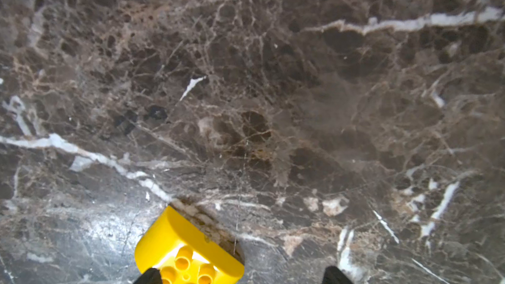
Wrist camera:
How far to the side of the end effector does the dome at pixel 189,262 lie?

From here, 2.9 cm left.

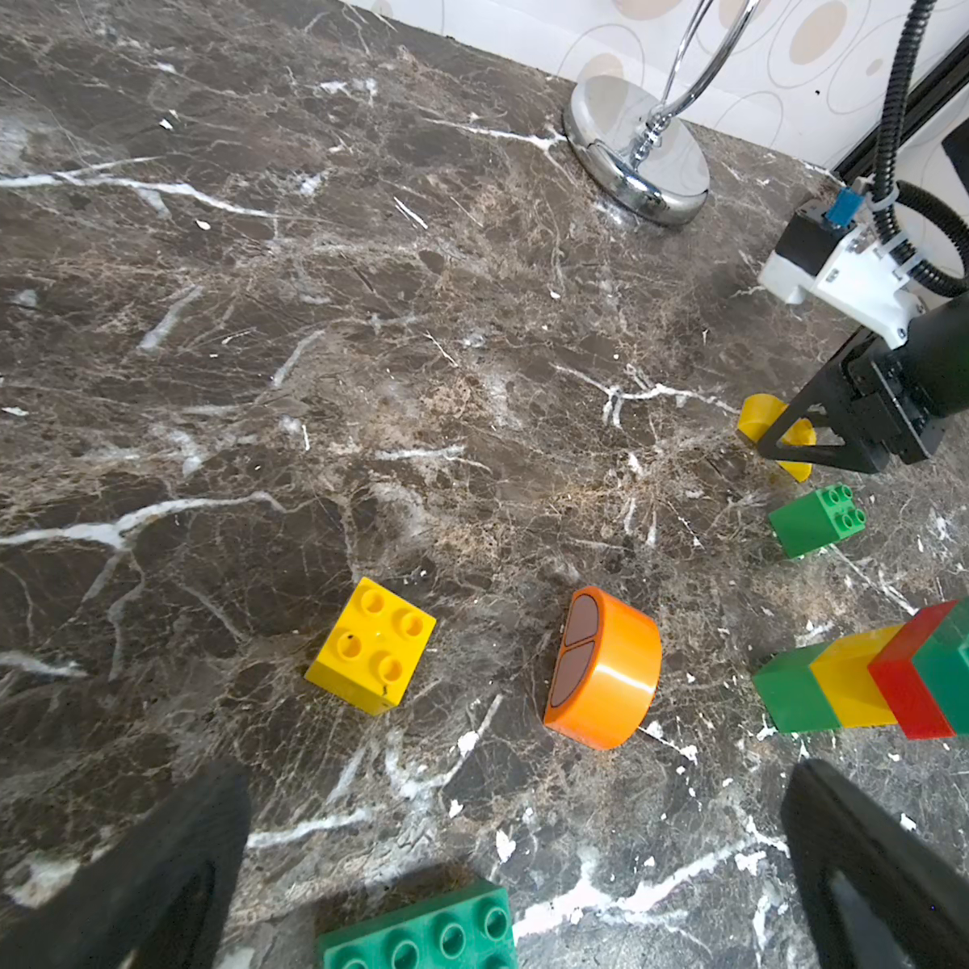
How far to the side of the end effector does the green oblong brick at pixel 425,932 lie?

From here, 2.9 cm left.

